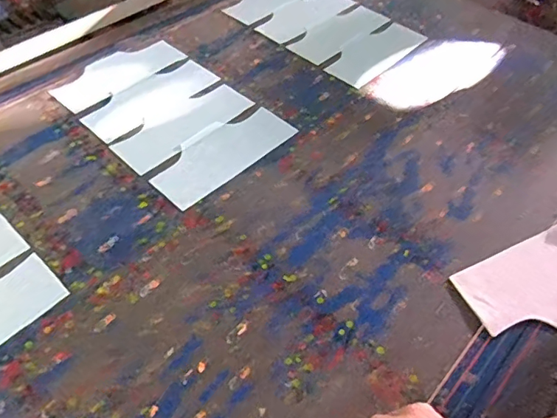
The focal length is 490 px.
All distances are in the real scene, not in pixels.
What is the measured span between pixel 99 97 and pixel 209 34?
1.039ft

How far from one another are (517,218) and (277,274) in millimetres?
432

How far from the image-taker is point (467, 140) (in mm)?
952

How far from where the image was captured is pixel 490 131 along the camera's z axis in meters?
0.961

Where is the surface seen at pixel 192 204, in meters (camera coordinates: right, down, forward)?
(-0.149, -0.010, 0.885)

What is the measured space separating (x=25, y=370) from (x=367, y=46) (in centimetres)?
98.2

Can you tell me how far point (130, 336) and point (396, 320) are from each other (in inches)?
15.15

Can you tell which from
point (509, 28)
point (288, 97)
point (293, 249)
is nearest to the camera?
point (293, 249)

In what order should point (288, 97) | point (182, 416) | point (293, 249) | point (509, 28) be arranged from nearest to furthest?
point (182, 416)
point (293, 249)
point (288, 97)
point (509, 28)

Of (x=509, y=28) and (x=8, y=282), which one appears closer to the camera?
(x=8, y=282)

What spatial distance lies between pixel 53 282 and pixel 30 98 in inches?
18.59

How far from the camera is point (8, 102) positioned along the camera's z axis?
3.458 feet

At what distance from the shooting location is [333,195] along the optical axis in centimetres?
87.9

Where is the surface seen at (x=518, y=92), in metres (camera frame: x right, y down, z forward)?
(0.521, -0.252, 1.025)

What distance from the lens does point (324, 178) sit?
2.965 ft

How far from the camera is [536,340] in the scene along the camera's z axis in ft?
2.324

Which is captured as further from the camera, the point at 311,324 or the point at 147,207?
the point at 147,207

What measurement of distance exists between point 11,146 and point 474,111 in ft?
3.035

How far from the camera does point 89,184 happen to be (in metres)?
0.913

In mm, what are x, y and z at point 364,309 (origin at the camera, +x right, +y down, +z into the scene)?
(129, 149, 744)

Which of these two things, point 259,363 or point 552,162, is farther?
point 552,162

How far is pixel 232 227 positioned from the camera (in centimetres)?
84.0

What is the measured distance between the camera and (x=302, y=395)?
0.671 m
